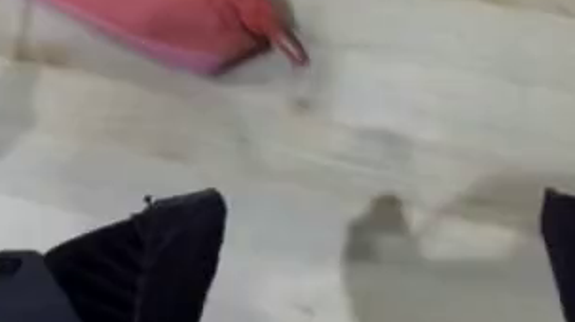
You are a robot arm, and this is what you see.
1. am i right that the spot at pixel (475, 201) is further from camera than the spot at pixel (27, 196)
No
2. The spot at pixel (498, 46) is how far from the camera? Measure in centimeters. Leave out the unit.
41.6
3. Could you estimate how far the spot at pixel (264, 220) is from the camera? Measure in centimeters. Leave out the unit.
44.4
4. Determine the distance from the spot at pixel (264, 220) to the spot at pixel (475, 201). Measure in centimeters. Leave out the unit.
13.2
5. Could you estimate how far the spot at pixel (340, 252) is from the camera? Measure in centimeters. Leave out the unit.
43.1
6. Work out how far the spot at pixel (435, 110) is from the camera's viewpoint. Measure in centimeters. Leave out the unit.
42.3
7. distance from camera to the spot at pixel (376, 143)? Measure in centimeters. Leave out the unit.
43.0
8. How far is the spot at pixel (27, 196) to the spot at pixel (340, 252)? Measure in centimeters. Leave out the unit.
21.3
